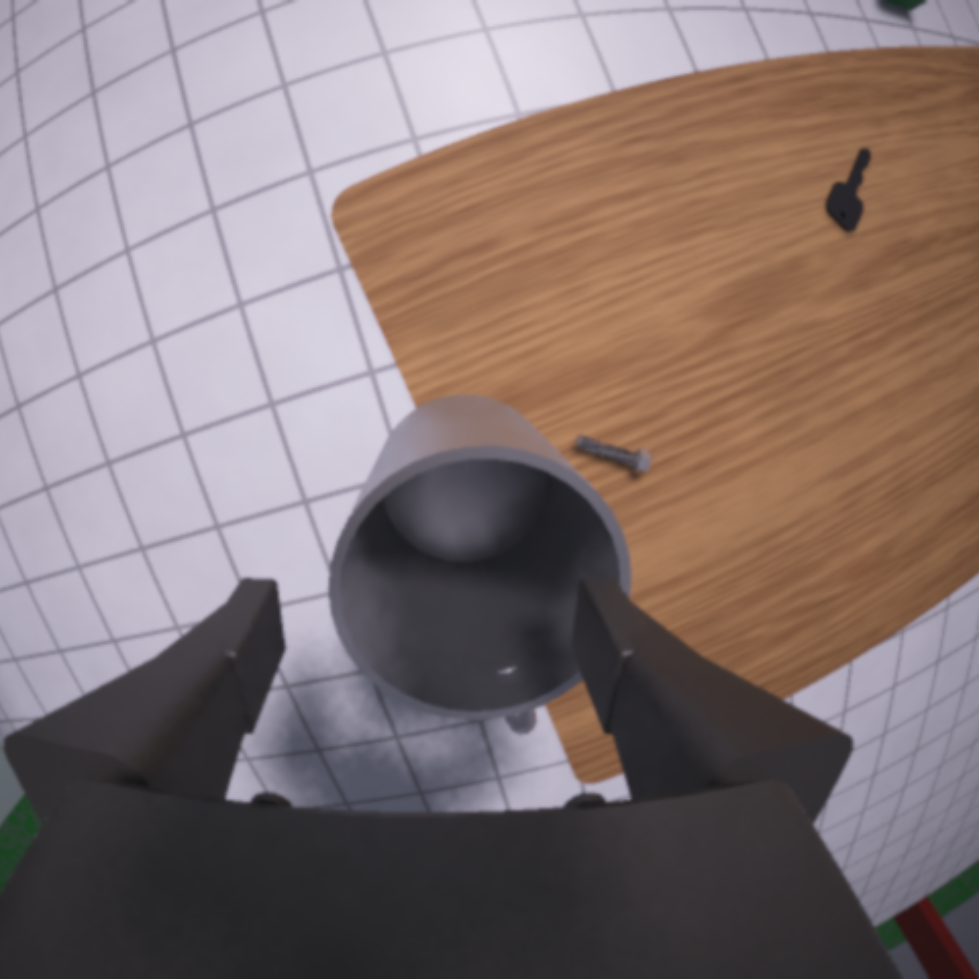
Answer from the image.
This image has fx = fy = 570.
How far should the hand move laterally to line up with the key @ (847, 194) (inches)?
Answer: right 8.1
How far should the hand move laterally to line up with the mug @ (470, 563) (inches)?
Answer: right 0.7
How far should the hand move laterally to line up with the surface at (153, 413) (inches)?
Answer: left 5.0
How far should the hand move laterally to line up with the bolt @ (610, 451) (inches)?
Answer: right 3.1
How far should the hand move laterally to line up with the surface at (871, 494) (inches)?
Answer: right 9.5
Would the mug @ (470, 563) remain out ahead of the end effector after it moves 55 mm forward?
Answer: yep
